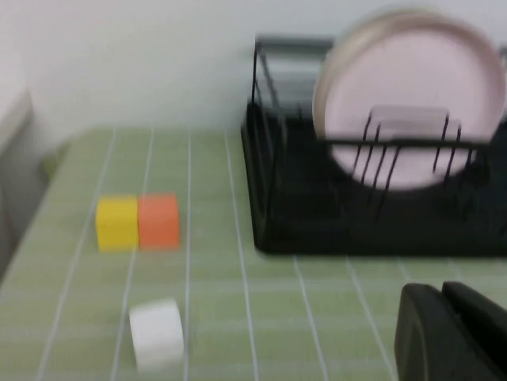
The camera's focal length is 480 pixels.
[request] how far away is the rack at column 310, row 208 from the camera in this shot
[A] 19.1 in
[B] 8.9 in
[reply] A
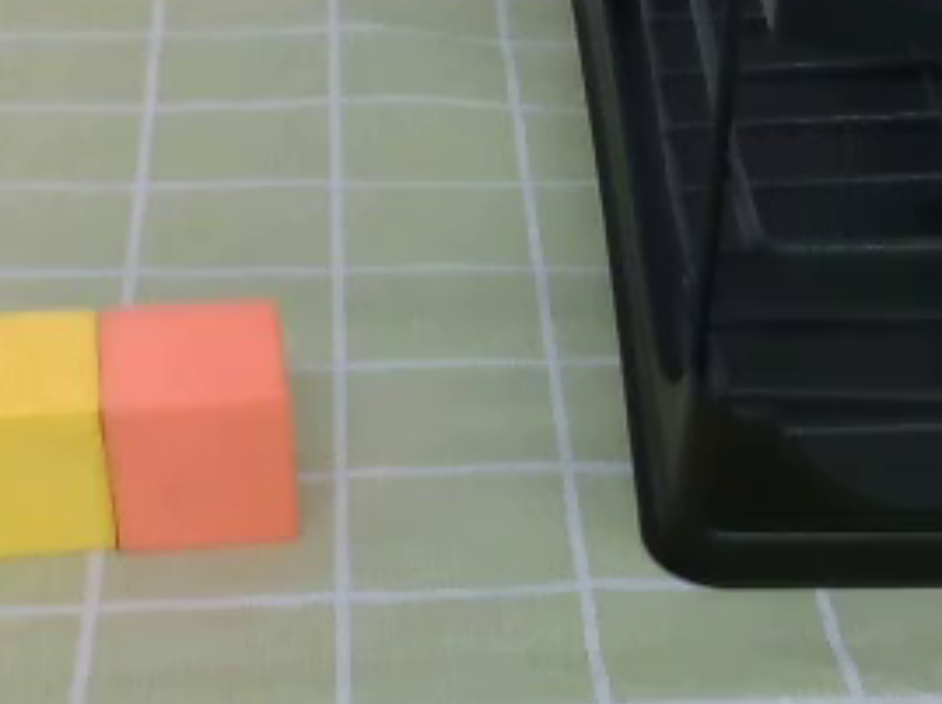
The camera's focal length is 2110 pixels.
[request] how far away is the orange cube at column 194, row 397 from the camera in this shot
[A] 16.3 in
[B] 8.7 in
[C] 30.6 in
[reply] A
